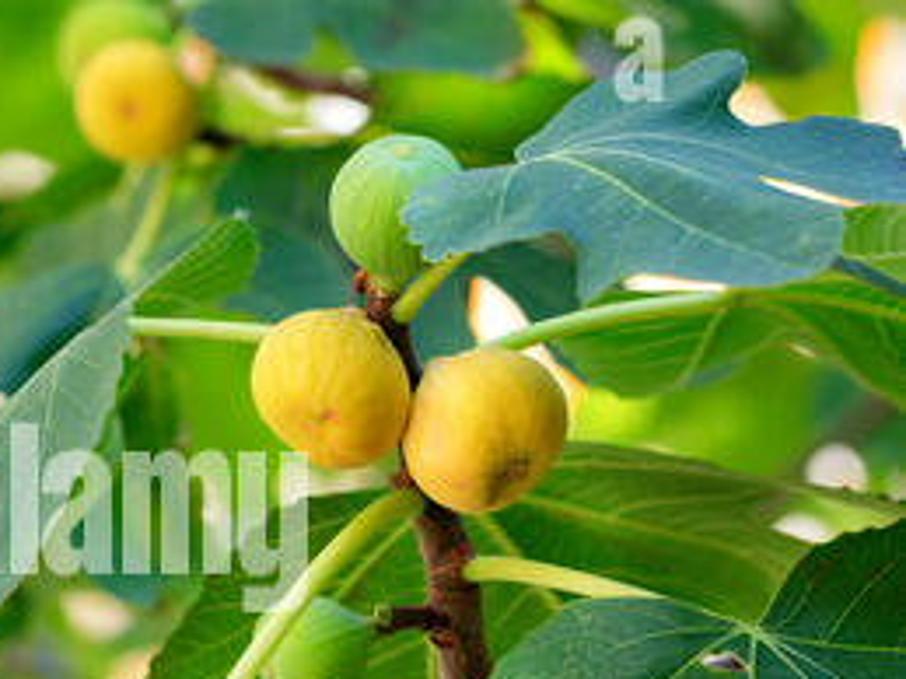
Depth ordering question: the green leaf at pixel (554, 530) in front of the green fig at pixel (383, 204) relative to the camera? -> no
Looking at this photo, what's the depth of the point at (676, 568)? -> 30.8 inches
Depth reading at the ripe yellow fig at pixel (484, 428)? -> 25.6 inches
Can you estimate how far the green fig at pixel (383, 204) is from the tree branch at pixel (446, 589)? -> 4.1 inches
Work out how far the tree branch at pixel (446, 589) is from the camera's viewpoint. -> 27.7 inches
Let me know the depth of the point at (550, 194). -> 25.6 inches
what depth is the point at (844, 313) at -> 29.0 inches
